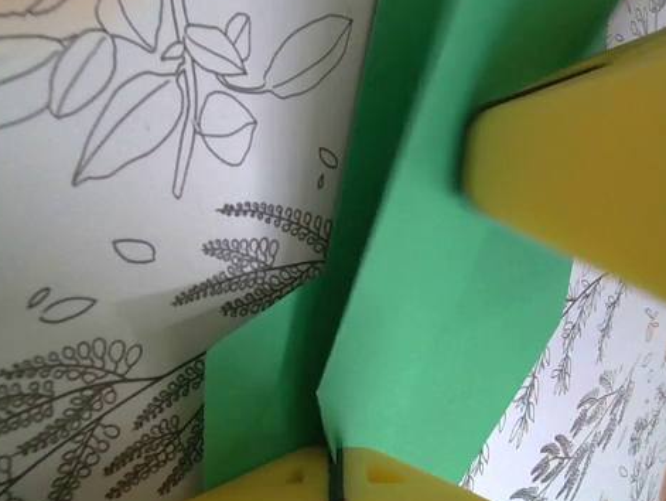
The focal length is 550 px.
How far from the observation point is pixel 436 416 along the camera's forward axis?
0.374 ft

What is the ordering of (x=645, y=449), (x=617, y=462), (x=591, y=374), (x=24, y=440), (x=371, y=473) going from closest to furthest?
(x=24, y=440) < (x=371, y=473) < (x=591, y=374) < (x=617, y=462) < (x=645, y=449)

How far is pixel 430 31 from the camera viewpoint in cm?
9.0

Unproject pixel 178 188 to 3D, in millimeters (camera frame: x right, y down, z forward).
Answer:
(-20, -8, 70)

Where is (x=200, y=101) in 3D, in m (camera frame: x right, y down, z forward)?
(-0.017, -0.019, 0.071)

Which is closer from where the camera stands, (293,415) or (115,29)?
(115,29)

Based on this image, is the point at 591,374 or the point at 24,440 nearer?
the point at 24,440

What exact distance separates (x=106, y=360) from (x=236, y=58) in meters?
0.04

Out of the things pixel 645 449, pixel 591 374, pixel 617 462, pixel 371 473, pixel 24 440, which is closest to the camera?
pixel 24 440

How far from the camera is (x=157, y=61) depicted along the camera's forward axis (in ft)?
0.22

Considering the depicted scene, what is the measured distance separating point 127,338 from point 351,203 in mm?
41

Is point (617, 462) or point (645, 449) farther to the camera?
point (645, 449)

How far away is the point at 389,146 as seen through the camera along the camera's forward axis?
9.0 centimetres

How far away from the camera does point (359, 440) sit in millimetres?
93

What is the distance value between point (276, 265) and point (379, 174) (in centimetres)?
2.3

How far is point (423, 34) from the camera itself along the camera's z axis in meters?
0.09

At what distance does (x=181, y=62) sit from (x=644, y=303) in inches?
8.17

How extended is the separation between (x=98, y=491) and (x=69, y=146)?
1.65 inches

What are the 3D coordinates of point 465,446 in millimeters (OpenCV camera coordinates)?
(30, 45, 124)

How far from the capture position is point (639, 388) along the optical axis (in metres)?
0.23

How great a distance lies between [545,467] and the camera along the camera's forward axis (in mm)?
165

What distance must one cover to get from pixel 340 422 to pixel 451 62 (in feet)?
0.19

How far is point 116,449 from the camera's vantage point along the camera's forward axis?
6.8cm
